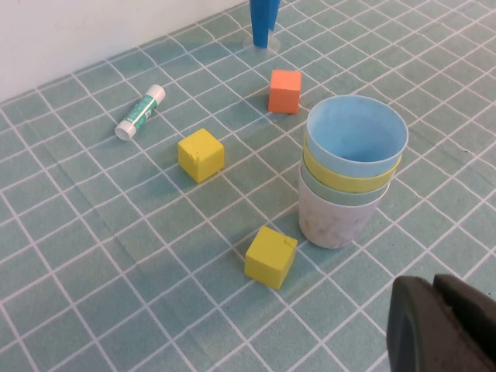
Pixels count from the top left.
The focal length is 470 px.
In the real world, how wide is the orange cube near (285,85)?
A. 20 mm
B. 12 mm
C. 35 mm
C
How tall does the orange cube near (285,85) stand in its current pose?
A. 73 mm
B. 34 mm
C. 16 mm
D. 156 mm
B
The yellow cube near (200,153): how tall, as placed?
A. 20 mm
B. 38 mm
B
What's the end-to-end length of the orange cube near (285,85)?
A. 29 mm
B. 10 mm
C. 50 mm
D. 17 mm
C
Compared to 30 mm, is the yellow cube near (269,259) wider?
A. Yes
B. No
A
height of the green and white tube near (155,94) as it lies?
19 mm
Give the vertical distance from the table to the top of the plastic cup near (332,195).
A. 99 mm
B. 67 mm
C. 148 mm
A
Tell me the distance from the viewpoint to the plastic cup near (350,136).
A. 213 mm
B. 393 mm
B
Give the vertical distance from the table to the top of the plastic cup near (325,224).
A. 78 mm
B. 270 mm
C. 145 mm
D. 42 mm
A
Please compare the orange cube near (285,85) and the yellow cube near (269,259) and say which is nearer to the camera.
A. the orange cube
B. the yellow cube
B
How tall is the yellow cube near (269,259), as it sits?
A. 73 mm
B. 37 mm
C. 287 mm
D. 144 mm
B
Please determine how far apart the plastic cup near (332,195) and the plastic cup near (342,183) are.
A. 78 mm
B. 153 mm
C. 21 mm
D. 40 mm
C
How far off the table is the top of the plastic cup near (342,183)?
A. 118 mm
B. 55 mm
A
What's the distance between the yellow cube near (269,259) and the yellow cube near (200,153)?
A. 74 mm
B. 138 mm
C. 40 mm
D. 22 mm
B
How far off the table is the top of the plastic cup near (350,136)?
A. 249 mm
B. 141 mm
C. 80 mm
B
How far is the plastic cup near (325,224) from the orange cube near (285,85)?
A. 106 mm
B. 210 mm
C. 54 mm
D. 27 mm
B
